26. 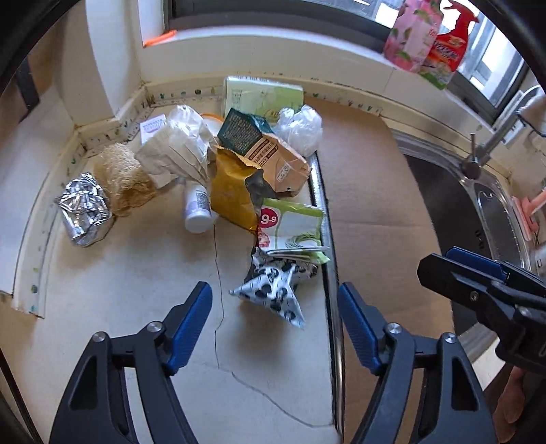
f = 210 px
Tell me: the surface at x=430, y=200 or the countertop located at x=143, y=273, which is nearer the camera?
countertop located at x=143, y=273

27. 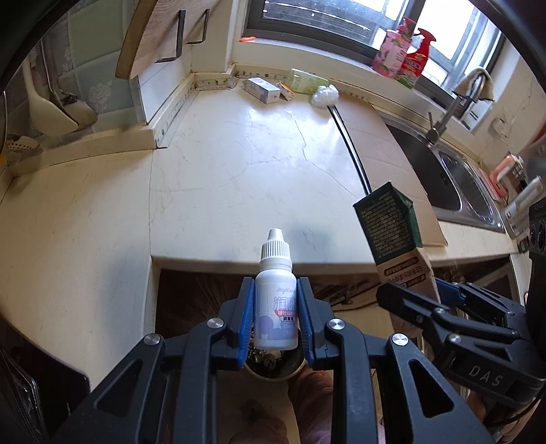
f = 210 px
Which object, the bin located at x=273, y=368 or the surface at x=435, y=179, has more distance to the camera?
bin located at x=273, y=368

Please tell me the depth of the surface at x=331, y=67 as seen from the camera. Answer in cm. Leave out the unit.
46.9

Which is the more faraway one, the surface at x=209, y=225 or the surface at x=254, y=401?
surface at x=254, y=401

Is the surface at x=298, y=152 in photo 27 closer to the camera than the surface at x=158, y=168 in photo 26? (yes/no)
no

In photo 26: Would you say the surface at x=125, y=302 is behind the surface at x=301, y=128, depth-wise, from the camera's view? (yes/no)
no

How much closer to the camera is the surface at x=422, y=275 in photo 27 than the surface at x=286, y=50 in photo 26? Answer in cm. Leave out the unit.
12.2

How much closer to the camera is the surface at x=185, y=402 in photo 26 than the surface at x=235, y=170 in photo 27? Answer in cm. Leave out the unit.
16.5

